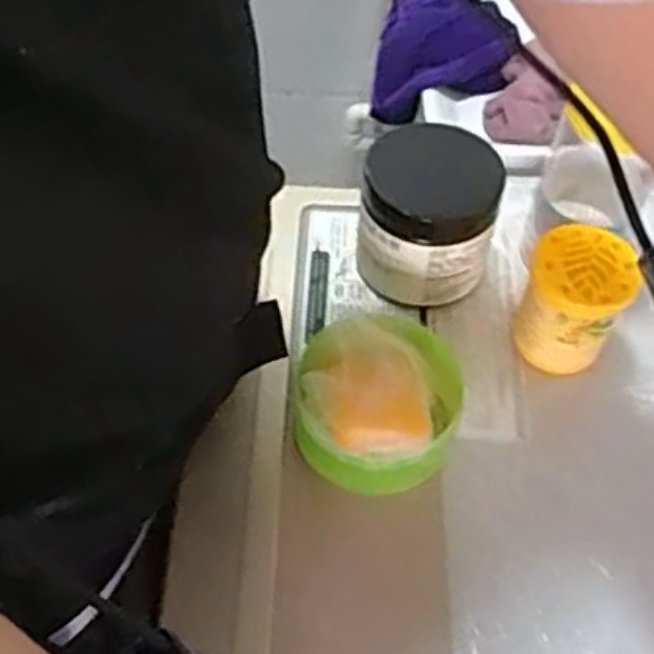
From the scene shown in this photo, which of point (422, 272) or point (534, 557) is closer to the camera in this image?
point (534, 557)

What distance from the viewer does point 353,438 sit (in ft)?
1.608

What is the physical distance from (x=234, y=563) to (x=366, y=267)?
0.723ft

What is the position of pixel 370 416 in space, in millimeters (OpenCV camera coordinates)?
(24, 49, 495)

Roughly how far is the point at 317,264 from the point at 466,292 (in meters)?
0.107

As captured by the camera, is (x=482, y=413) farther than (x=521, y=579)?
Yes

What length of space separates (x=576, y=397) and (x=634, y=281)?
0.279 ft

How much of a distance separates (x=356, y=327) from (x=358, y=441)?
85 mm

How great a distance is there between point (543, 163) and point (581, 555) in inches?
11.12

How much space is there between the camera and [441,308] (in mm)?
612

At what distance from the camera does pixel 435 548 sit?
0.516 meters

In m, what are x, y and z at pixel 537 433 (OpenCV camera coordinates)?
(0.131, 0.067, 0.565)

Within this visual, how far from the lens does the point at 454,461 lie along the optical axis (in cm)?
54.5

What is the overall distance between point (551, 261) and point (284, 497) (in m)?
0.214

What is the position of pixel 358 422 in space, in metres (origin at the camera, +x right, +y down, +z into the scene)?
(0.017, 0.053, 0.493)

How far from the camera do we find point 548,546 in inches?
20.54

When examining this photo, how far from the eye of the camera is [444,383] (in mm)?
535

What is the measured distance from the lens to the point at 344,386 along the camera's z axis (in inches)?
20.33

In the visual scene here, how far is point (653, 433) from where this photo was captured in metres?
0.571

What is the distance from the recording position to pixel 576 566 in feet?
1.689
